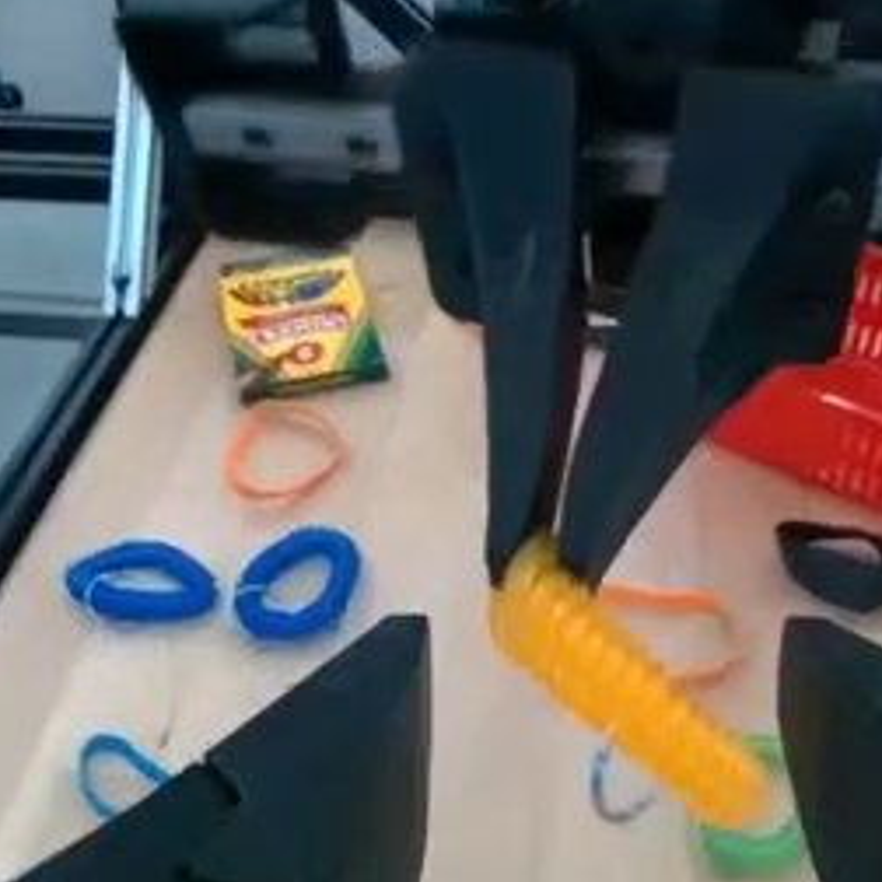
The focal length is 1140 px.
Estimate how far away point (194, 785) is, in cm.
6.9
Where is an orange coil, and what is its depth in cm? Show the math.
Pixel: (554, 624)
Opposite edges: (598, 725), (660, 664)
Apparent span = √((660 − 598)² + (725 − 664)²) = 87 px
Real span ≈ 1.1 cm
Depth = focal length × real span / apparent span = 1140 × 1.1 / 87 = 14.4 cm
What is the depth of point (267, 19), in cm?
19.1
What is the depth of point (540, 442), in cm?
15.4
